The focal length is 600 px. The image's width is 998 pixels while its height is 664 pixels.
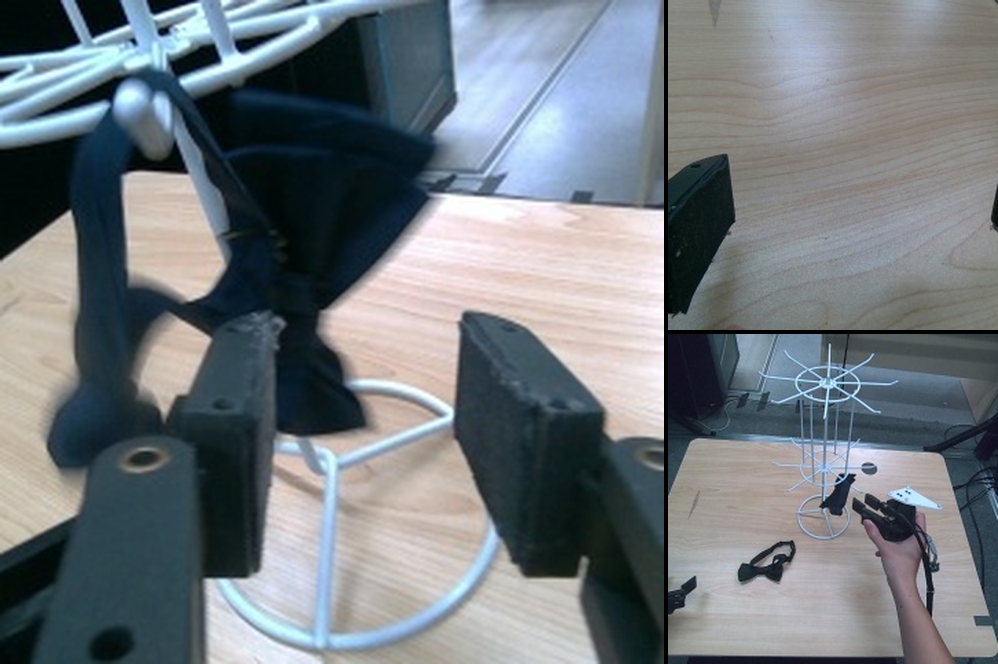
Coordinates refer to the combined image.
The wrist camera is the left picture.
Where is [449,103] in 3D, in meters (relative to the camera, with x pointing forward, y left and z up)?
(2.099, -0.409, 0.796)

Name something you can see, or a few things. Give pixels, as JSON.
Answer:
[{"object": "hanging bow tie", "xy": [317, 233]}]

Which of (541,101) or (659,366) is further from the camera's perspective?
(541,101)

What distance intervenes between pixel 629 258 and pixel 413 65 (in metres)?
1.573

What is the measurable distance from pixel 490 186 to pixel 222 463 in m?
1.752

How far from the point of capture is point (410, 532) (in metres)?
0.255

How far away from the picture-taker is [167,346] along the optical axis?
38.6 centimetres

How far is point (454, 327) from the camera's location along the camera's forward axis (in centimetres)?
34.4

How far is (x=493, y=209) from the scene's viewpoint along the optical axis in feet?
1.403

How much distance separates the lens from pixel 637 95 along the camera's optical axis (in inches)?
75.30

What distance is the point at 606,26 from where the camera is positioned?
2406 mm

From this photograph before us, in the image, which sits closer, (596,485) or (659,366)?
(596,485)

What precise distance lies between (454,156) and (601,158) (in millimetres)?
424

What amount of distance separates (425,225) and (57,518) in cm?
29.7

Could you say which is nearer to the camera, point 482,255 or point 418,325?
point 418,325

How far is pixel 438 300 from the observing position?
0.365 metres

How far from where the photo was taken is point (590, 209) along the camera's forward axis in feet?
1.325

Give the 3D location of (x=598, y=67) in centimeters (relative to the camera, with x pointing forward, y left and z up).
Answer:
(213.5, -94.4, 93.5)
